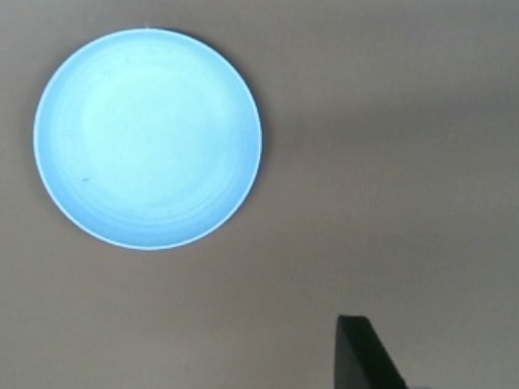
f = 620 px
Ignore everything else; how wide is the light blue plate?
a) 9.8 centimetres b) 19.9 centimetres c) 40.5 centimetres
b)
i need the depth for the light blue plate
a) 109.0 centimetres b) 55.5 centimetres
b)
